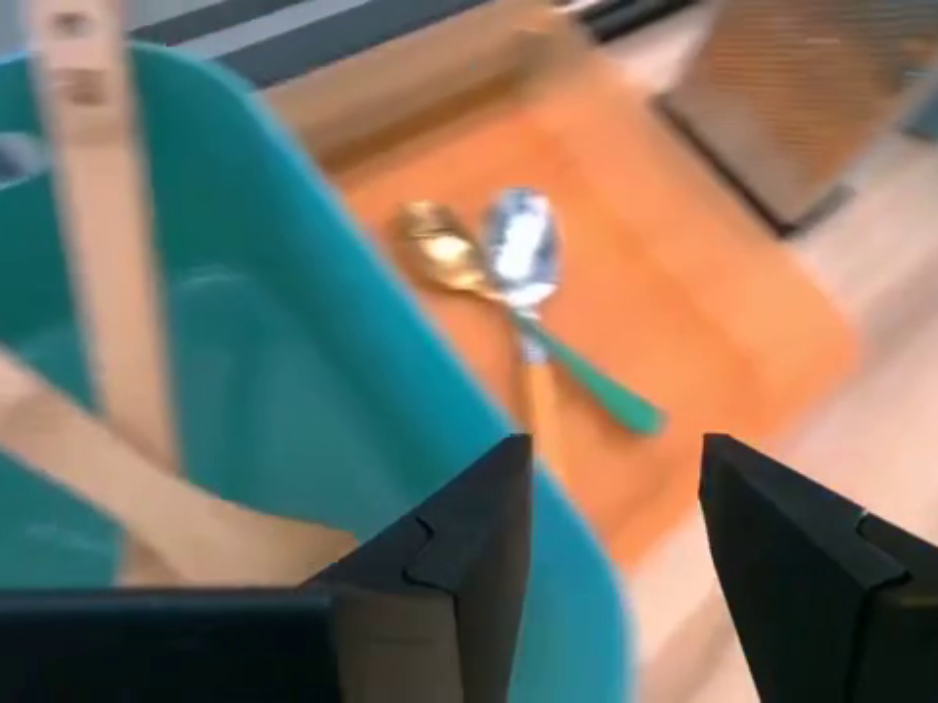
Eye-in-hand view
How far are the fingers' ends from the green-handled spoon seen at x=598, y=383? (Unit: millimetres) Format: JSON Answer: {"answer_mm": 210}
